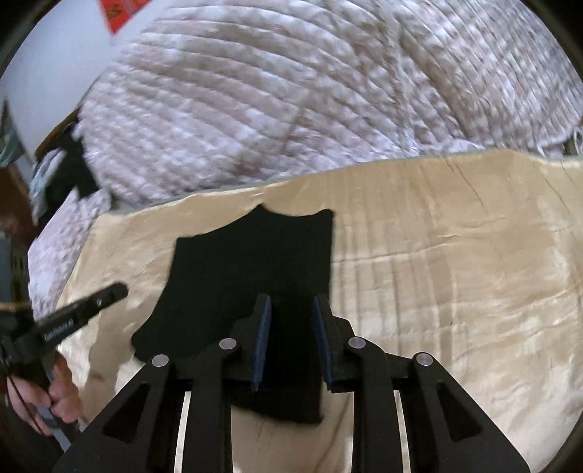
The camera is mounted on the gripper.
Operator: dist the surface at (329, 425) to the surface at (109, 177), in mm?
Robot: Roughly 710 millimeters.
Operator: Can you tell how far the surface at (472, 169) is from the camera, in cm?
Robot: Roughly 22 centimeters.
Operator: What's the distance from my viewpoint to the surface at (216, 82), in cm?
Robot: Roughly 31 centimeters.
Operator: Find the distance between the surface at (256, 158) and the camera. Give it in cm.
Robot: Roughly 38 centimeters.
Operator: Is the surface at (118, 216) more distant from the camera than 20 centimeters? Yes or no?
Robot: Yes.
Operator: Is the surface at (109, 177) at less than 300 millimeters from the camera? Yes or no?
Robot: No.
